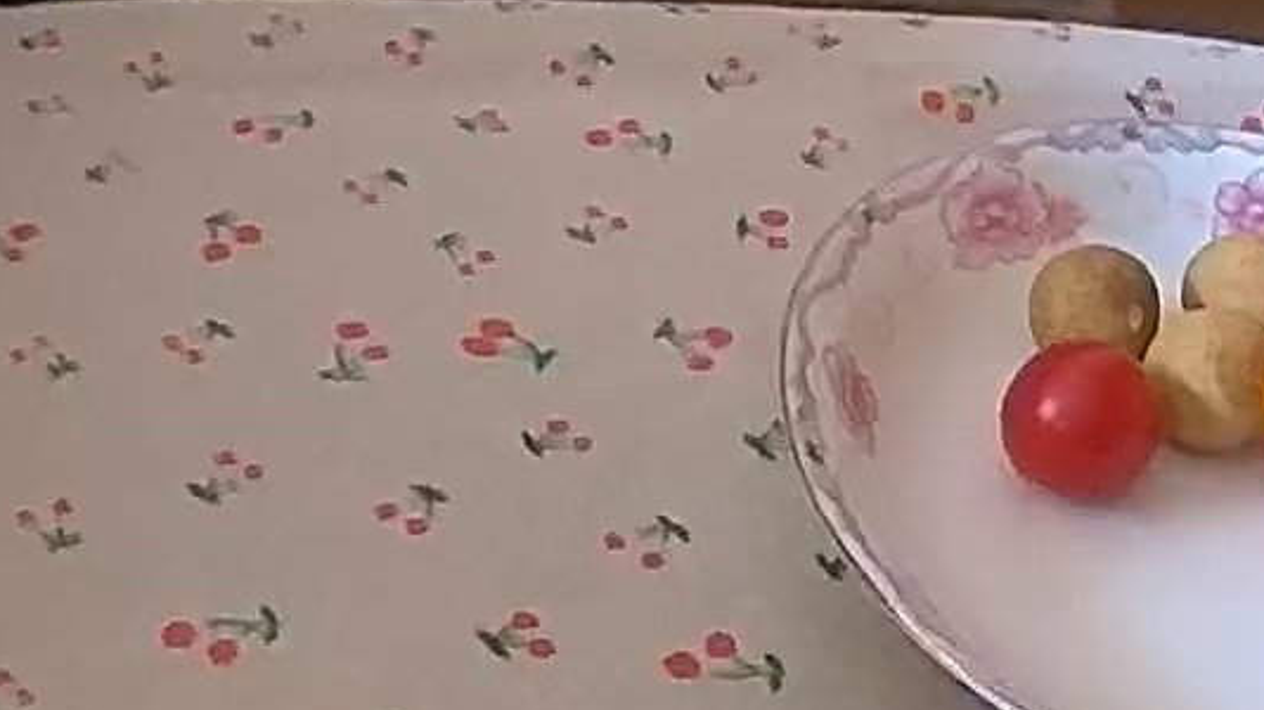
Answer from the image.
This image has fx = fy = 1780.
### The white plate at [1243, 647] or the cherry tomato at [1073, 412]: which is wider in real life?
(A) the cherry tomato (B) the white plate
B

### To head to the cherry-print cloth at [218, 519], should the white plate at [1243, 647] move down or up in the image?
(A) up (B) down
A

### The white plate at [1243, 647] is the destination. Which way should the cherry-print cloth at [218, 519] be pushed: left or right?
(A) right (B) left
A

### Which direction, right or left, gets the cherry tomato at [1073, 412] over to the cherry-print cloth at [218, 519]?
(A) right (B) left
B

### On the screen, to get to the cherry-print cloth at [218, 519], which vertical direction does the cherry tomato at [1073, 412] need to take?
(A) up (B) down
B

